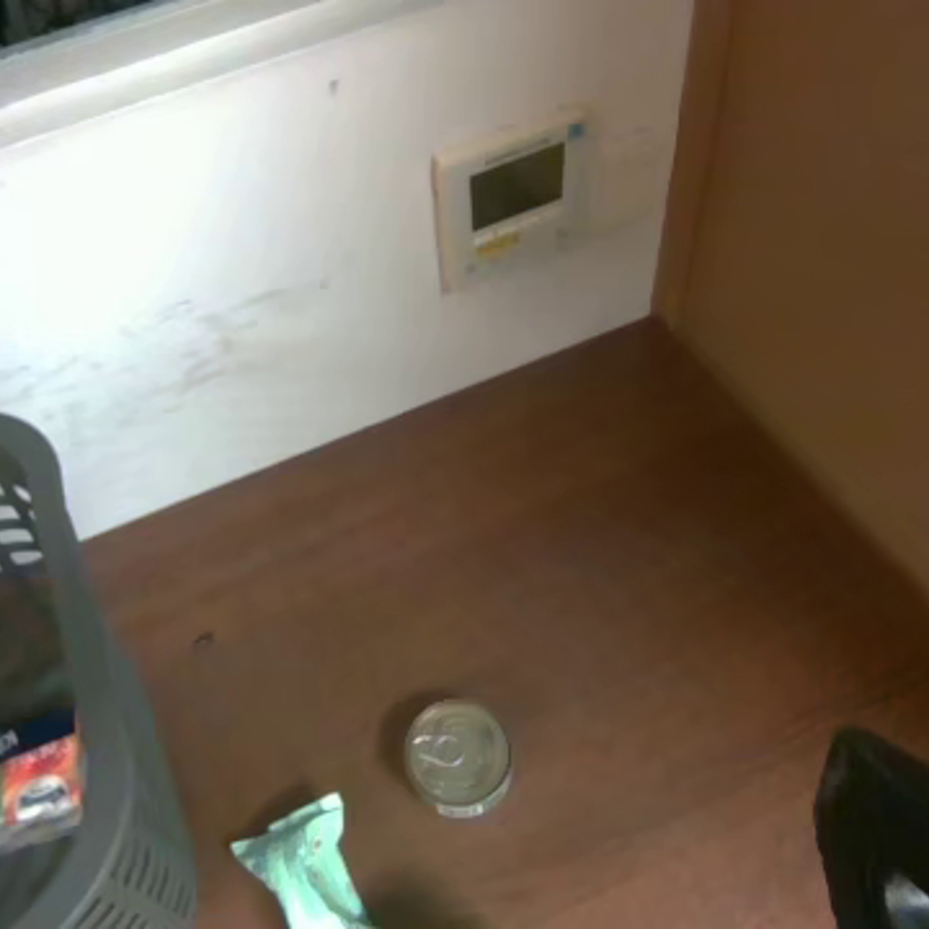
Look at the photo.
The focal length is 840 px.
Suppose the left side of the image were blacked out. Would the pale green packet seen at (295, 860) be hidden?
Yes

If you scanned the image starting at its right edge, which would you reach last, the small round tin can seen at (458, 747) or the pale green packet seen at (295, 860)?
The pale green packet

